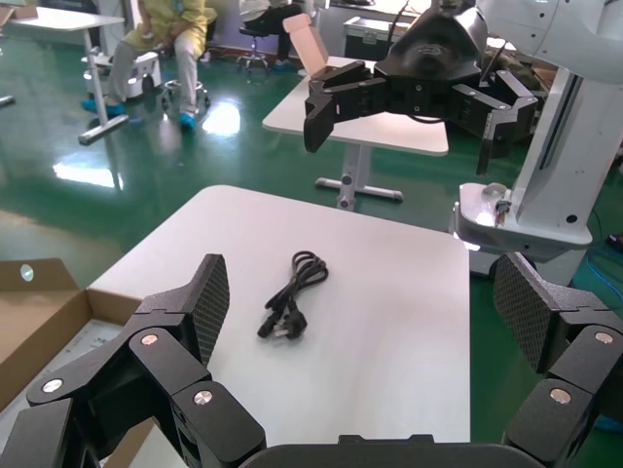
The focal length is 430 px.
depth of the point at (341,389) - 21.8 in
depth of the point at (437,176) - 114.6 in
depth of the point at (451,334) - 25.3 in
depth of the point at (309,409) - 20.8 in
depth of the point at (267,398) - 21.2 in
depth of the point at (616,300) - 77.0 in
